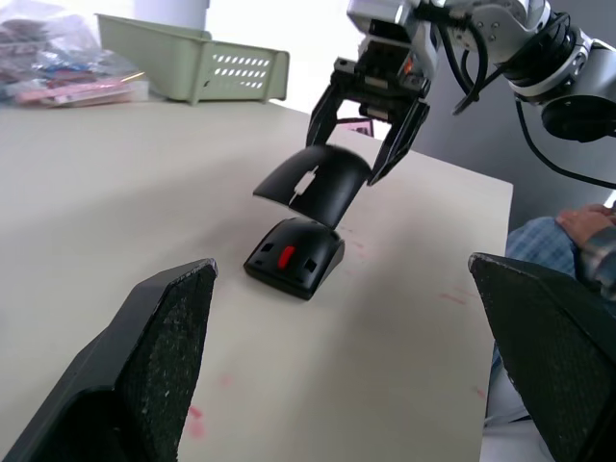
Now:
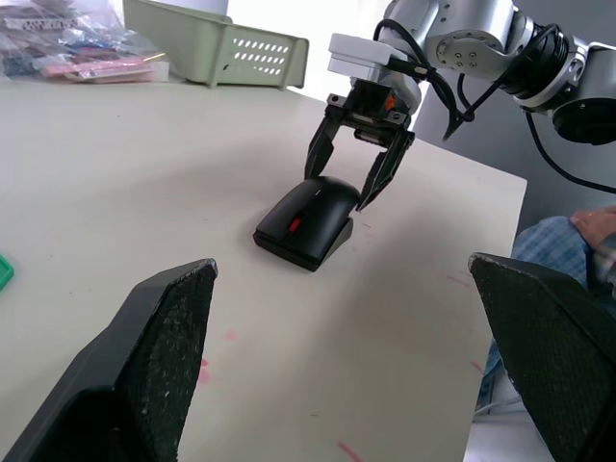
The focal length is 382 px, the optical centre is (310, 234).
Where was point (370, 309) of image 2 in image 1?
[367, 337]
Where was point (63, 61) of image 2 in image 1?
[37, 86]
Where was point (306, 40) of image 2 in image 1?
[286, 53]
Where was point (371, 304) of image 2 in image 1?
[368, 332]
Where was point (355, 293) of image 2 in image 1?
[352, 320]
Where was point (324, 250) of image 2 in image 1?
[318, 277]
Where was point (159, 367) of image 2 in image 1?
on the gripper
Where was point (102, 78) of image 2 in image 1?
[79, 101]
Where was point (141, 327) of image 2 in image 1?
on the gripper
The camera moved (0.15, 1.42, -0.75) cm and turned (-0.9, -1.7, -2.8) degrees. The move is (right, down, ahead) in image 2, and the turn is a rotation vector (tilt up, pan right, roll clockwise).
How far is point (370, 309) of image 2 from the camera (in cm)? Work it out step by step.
Same point in image 1: (367, 337)
Lens distortion: small
Without the rotation = (367, 337) rotated by (0.9, 1.7, 2.8) degrees = (373, 334)
Disparity in y = 334 − 309 = 25 px
Pixels from centre = 334 − 234 = 100 px
Depth = (focal length × move down − pixels from centre × move ahead) ÷ disparity = (382 × 1.42 − 100 × (-0.75)) ÷ 25 = (542.44 − (-75)) ÷ 25 = 617.44 ÷ 25 = 24.7 cm
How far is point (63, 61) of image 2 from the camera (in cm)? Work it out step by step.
Same point in image 1: (37, 86)
Lens distortion: small
Without the rotation = (37, 86) rotated by (0.9, 1.7, 2.8) degrees = (60, 69)
Disparity in y = 69 − 61 = 8 px, too small to triangulate
Estimated depth ≈ 50.7 cm
